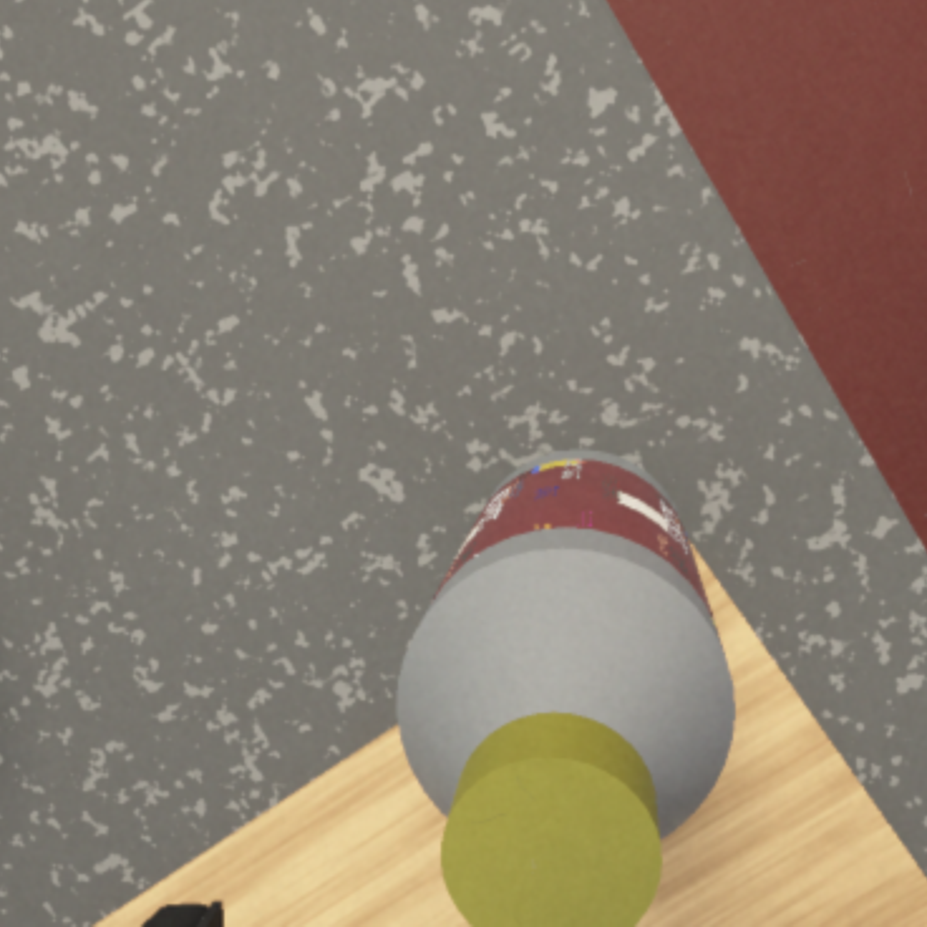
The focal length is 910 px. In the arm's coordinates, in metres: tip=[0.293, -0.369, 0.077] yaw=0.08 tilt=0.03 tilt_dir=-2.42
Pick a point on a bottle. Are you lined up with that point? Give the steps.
Bottle: pixel (565, 696)
Where the gripper would land: (587, 884)
Error right in the picture ~ -0.004 m
Error up in the picture ~ 0.018 m
Picture right, in the arm's axes = (cos(yaw), sin(yaw)) = (cos(0.08), sin(0.08)) = (0.997, 0.080)
Picture up, in the arm's axes = (-sin(yaw), cos(yaw)) = (-0.080, 0.997)
Move = error right * picture right + error up * picture up = -0.004 * (0.997, 0.080) + 0.018 * (-0.080, 0.997) = (-0.005, 0.018) m
Target = tip + move = (0.293, -0.369) + (-0.005, 0.018) = (0.288, -0.351) m
Distance to move = sqrt((-0.005)**2 + 0.018**2) = 0.019 m
Lined up (within 0.02 m)? 0.019 < 0.02, so yes
